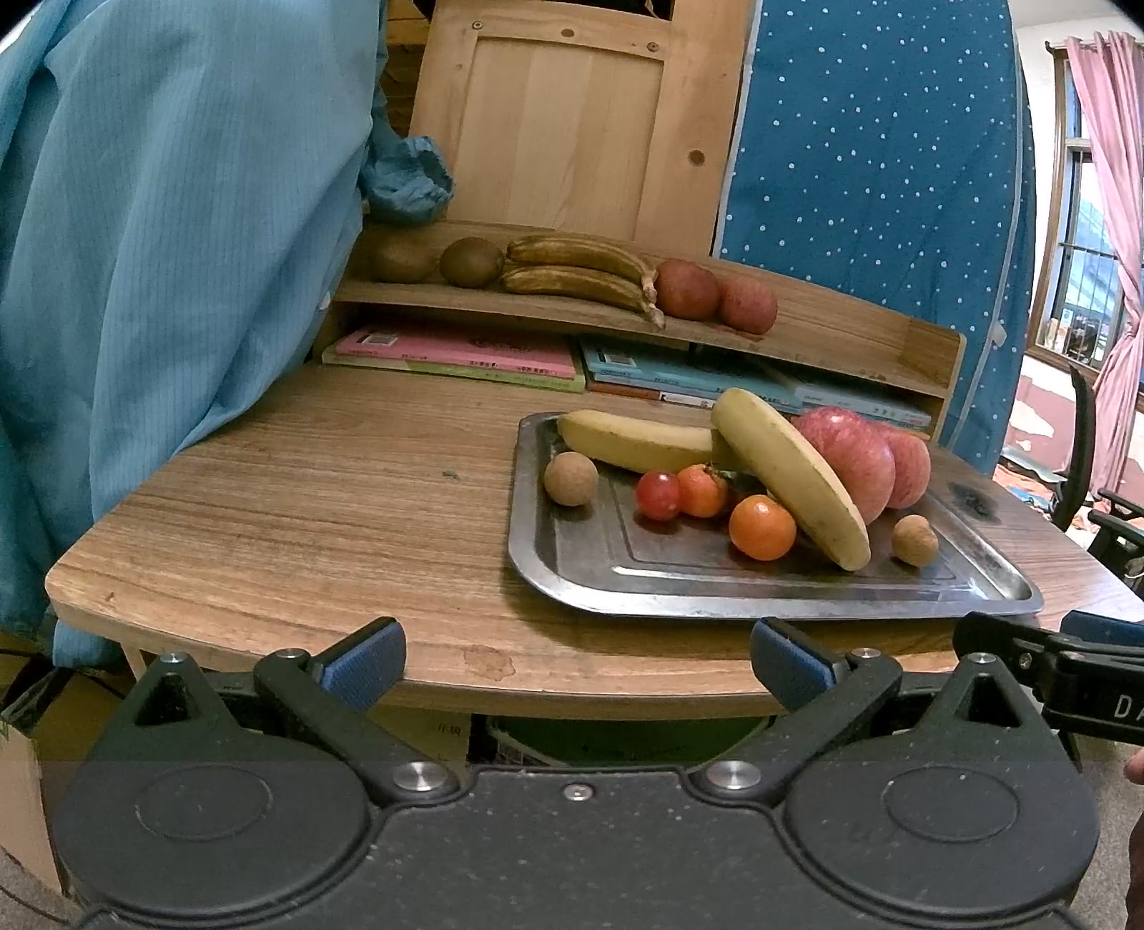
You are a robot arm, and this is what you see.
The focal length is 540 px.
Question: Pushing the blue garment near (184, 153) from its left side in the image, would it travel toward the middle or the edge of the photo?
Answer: The middle

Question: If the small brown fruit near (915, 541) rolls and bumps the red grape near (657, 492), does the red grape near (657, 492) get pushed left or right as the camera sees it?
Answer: Left

